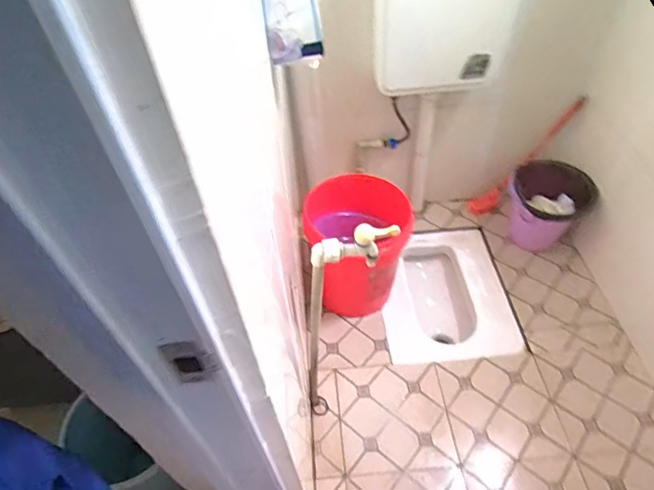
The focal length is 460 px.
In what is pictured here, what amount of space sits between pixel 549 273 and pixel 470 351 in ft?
1.340

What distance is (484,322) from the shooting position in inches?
57.39

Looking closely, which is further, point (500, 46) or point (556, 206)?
point (556, 206)

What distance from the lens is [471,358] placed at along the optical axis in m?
1.372

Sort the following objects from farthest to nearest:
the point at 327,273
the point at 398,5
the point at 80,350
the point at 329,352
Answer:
the point at 329,352, the point at 327,273, the point at 398,5, the point at 80,350

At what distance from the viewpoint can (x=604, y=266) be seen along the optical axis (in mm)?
1496

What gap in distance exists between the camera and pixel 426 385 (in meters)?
1.316

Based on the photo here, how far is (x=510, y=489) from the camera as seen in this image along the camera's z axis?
114.2cm

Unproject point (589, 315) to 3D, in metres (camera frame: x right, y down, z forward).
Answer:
(0.811, 0.217, 1.407)

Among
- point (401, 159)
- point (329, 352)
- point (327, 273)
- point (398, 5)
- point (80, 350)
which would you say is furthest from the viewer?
point (401, 159)

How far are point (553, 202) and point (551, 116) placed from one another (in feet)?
0.957

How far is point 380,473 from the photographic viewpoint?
1176 millimetres

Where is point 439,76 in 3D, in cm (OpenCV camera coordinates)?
(30.2, -45.0, 122.1)

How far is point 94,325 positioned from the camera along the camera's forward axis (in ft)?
1.532

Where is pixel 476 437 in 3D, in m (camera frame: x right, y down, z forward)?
(0.400, 0.514, 1.216)

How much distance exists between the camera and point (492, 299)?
4.916ft

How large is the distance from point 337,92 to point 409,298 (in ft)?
2.343

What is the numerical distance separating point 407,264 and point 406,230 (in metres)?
0.414

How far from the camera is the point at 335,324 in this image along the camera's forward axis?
1425mm

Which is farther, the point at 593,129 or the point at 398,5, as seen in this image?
the point at 593,129

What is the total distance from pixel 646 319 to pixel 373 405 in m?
0.817

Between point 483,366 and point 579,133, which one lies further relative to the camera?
point 579,133

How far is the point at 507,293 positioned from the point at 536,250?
0.198m
